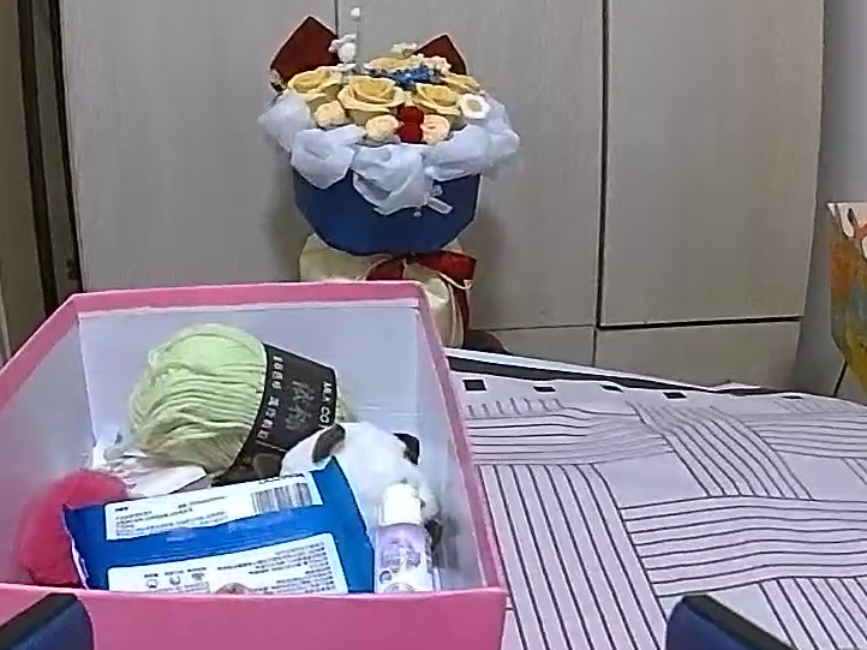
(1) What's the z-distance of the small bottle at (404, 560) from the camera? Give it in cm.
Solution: Around 34.3 centimetres.
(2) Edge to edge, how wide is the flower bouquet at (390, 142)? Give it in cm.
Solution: Around 26.5 centimetres.
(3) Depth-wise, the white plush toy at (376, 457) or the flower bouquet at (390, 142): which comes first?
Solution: The white plush toy.
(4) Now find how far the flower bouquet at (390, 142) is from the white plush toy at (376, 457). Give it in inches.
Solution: Around 21.5 inches.
